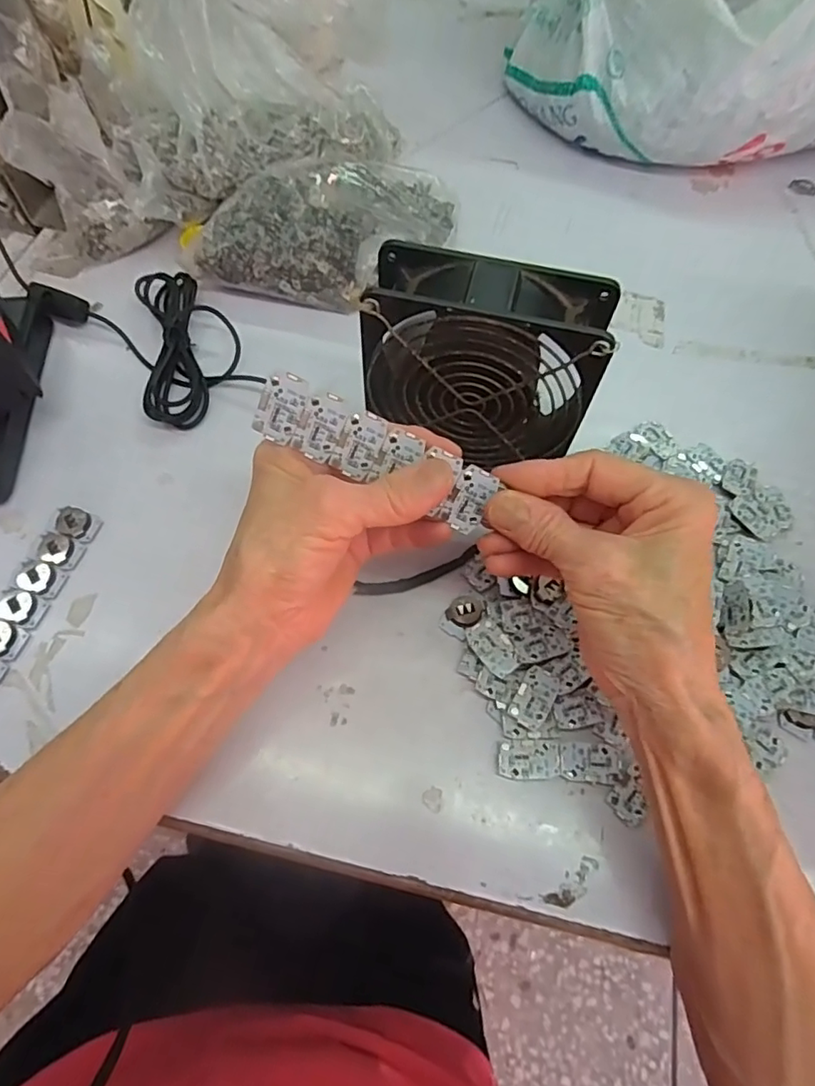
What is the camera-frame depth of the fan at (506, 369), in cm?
30.5
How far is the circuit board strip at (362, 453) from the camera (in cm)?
23.9
